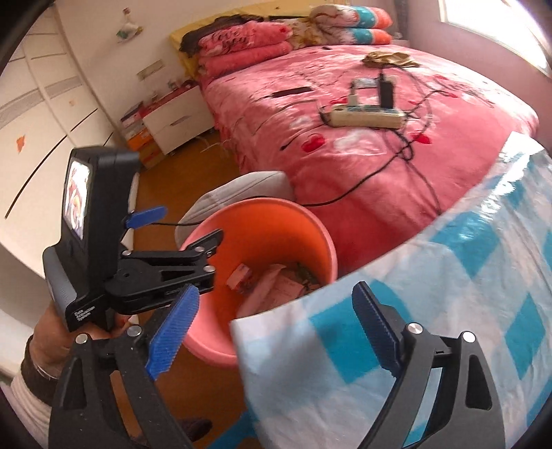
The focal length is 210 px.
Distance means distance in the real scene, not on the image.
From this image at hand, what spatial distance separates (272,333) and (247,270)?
261 millimetres

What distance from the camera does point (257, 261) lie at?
406mm

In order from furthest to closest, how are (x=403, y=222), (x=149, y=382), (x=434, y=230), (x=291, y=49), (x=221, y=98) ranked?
(x=291, y=49), (x=221, y=98), (x=403, y=222), (x=434, y=230), (x=149, y=382)

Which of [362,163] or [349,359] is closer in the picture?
[349,359]

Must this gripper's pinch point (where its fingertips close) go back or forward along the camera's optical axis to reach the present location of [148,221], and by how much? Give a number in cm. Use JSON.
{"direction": "forward", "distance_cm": 9.0}

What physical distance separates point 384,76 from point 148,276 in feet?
1.832

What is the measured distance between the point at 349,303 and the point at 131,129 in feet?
6.253

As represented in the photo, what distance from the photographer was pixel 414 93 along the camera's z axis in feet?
1.542

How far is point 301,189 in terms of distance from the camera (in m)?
0.402

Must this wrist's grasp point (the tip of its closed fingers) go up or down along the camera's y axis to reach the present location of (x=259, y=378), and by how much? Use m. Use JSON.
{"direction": "down", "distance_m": 0.054}

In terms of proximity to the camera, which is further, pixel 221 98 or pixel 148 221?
pixel 221 98

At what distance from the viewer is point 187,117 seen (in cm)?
139.2

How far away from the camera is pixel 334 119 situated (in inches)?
16.36

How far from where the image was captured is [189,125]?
4.756ft

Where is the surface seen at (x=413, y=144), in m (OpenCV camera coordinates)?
(0.266, -0.166, 0.331)

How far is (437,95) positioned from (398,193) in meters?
0.544

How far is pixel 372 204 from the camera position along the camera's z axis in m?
0.277

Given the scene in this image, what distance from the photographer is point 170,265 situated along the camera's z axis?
0.480 ft

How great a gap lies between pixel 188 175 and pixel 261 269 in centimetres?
113.7

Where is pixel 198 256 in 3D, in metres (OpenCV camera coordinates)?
(-0.063, 0.021, 0.159)

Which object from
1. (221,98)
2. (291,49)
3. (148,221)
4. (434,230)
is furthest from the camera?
(291,49)

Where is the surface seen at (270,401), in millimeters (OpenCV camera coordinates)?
(-4, 102, 96)

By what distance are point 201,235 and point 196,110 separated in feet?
4.999

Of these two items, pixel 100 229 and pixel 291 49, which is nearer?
pixel 100 229

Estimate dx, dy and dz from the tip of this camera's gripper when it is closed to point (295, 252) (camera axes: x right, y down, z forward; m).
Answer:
(0.030, 0.006, 0.241)

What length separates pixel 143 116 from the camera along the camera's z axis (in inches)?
48.36

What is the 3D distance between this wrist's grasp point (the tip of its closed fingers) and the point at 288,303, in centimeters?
2.5
